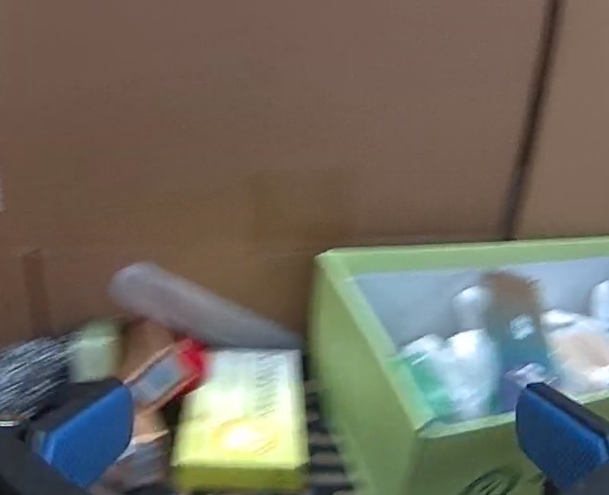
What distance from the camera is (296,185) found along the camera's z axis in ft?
1.245

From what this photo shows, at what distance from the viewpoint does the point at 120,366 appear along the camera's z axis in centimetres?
33.1

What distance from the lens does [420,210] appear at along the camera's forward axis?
412mm

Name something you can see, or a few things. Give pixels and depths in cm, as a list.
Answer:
- brown tube (192, 305): 38.8 cm
- yellow-green flat box (244, 418): 33.9 cm
- lime-green open box (482, 467): 26.8 cm
- grey scrubber (26, 375): 33.2 cm
- tall cardboard wall (239, 39): 32.9 cm

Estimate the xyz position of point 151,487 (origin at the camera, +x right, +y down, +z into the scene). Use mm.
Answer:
(-84, 130, 304)

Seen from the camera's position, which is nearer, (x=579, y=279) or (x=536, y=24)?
(x=536, y=24)

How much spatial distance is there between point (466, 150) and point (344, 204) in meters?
0.094

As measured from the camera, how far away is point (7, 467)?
0.078m

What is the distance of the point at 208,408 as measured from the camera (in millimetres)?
344

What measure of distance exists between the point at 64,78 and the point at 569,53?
33.2 cm

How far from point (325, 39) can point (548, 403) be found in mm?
277

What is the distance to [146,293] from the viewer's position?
14.76 inches

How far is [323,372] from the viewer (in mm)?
394

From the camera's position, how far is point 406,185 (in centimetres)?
40.1

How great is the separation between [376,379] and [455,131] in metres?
0.185

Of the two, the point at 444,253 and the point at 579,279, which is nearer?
the point at 444,253

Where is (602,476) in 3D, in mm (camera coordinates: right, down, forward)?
(43, 34, 76)

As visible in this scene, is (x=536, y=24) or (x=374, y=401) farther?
(x=536, y=24)
